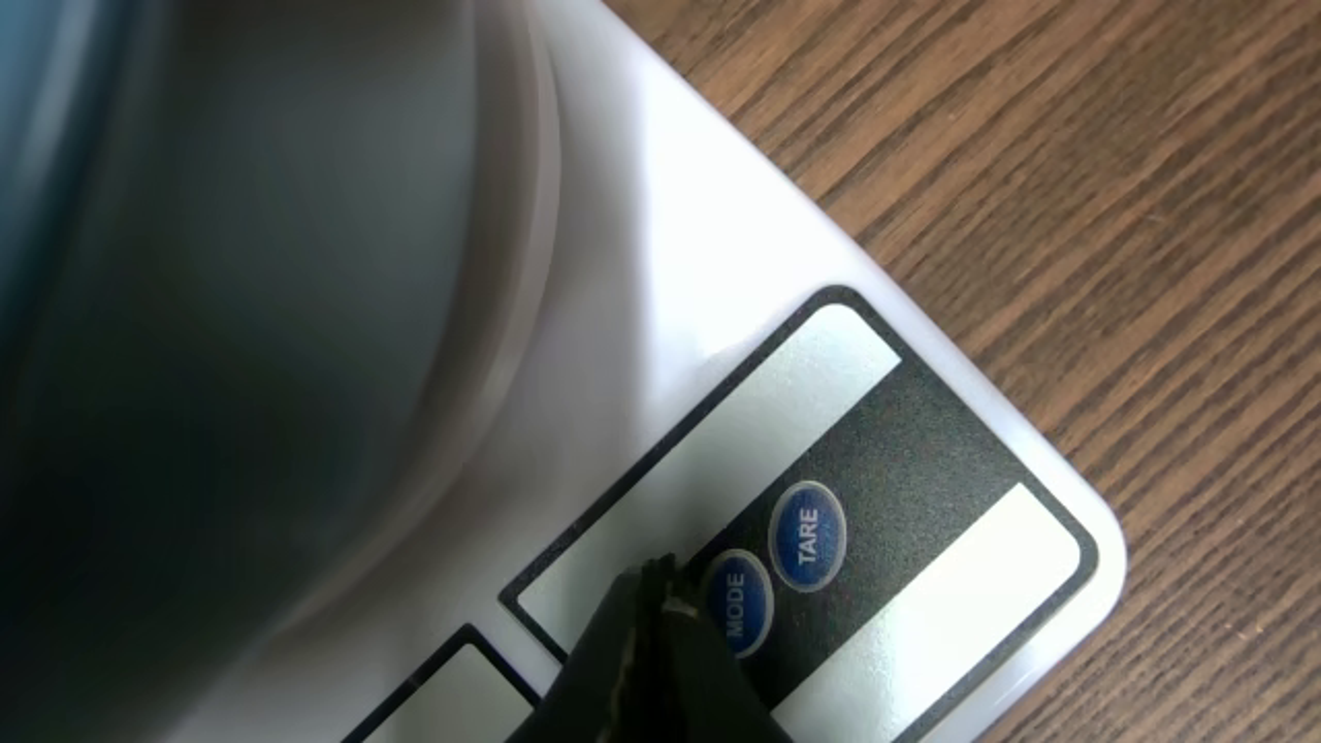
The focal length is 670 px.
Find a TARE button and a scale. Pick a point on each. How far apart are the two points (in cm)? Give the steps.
TARE button: at (810, 537), depth ≈ 9.6 cm
Scale: at (750, 424), depth ≈ 9.6 cm
Gap in the image plane ≈ 1.8 cm
Depth gap = 9.6 - 9.6 = 0.0 cm
Total distance = √(gap in the image plane² + depth gap²) = √(1.8² + 0.0²) = 1.8 cm
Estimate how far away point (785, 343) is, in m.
0.096
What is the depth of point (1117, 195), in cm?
11.1
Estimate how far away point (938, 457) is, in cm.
9.5
